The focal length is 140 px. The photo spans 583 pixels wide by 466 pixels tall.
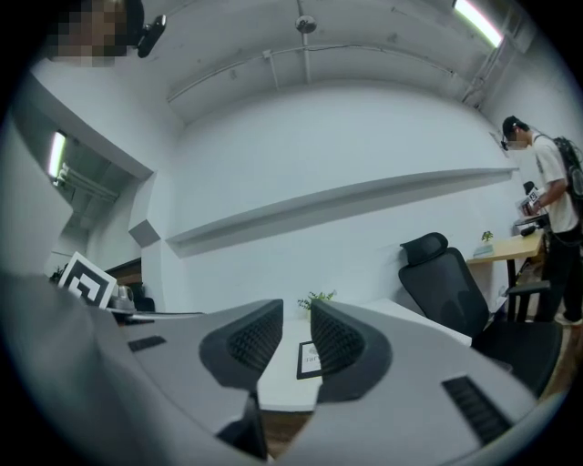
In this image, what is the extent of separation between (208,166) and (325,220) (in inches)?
42.96

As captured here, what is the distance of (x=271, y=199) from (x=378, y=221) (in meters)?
0.745

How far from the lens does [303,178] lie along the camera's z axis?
33.37 inches

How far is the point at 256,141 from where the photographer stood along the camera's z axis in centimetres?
100.5

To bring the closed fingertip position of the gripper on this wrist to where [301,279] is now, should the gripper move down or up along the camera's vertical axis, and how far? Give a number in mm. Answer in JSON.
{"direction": "down", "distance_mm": 259}

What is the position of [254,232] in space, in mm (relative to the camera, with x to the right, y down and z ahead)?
(-294, 8, 968)

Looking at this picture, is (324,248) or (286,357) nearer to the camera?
(286,357)

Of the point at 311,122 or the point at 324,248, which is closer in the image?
the point at 324,248

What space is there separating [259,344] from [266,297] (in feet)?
2.871

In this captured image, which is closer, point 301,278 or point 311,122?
point 301,278

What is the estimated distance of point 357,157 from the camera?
84.7cm

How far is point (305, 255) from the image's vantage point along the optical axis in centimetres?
88.8

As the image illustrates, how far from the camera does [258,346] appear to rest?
2.81 inches

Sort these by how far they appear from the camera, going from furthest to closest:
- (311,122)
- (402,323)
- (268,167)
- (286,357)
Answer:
(311,122), (268,167), (286,357), (402,323)

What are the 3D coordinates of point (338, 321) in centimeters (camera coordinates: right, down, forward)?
(2.6, 5.4, 7.1)

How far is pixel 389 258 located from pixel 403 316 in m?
0.437

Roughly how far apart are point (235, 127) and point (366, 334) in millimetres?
1638

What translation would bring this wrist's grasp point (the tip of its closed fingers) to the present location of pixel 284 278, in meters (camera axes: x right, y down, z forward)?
(-0.062, 0.253, 0.762)

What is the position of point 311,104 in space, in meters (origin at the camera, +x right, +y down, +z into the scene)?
(0.168, -1.280, 1.081)

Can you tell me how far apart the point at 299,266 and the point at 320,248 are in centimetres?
17.8

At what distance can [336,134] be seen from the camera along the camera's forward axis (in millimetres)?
927

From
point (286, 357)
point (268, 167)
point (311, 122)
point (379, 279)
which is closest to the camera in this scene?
point (286, 357)

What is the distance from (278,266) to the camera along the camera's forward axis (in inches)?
35.11

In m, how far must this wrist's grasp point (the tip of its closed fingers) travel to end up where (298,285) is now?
0.797

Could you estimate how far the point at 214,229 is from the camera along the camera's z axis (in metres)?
0.984

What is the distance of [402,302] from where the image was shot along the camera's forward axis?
2.387 feet

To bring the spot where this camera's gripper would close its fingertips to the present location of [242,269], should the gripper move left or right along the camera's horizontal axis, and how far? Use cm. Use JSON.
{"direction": "left", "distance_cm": 36.3}
